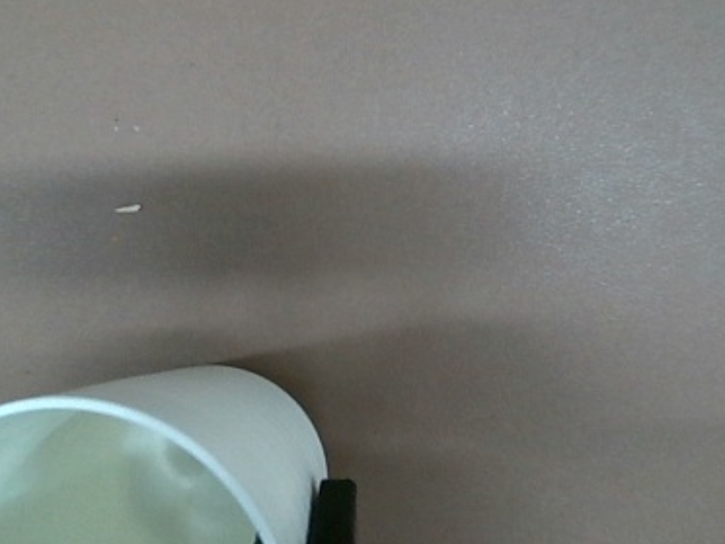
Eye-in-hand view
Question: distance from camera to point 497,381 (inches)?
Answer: Close to 7.4 inches.

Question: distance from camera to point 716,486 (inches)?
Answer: Close to 7.3 inches.

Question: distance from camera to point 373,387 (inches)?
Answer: Close to 7.5 inches.

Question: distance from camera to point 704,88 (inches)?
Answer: Close to 7.0 inches.

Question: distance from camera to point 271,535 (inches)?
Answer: Close to 4.7 inches.

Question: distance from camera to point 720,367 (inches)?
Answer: Close to 7.2 inches.

